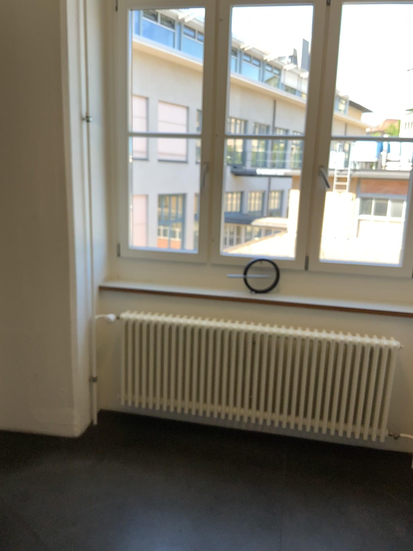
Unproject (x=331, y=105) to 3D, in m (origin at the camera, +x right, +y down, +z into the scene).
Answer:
(0.72, -0.94, 2.67)

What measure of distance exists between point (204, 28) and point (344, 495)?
271 cm

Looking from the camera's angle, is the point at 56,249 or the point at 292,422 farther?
the point at 292,422

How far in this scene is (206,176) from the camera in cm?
290

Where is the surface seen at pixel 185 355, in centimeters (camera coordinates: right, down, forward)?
(-12, 52, 280)

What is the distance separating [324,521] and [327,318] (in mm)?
1065

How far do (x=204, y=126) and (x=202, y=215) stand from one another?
0.54 metres

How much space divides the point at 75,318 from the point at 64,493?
2.99 ft

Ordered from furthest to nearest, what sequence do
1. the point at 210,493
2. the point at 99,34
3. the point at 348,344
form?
the point at 99,34 > the point at 348,344 > the point at 210,493

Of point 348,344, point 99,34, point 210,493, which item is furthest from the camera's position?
point 99,34

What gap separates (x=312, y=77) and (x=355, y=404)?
6.23 ft

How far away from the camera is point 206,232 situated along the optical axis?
298cm

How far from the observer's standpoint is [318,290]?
9.51 ft

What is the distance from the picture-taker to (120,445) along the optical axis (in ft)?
9.03

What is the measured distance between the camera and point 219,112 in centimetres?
280

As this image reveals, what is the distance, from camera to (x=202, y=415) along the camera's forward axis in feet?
9.54

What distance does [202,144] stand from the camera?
2893 millimetres

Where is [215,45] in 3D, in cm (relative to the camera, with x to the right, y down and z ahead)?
(6, -132, 273)

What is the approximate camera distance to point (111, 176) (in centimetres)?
301

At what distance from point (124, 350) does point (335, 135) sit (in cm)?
183

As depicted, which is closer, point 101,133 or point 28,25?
point 28,25

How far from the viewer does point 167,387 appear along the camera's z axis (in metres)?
2.88
